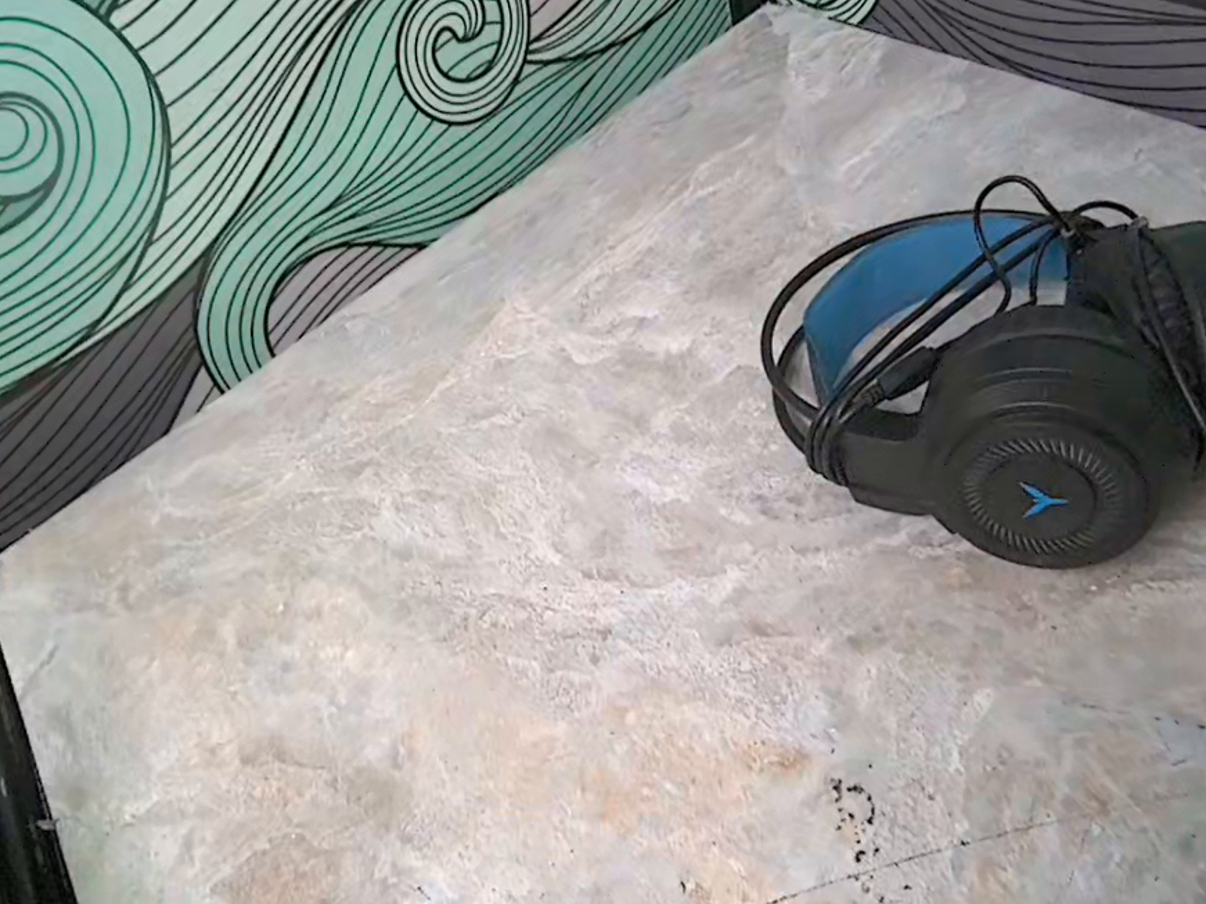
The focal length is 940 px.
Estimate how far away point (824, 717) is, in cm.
39.2
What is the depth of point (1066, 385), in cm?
34.2
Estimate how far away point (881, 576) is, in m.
0.43
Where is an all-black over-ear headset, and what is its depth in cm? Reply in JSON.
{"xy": [1097, 396], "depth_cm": 34.0}
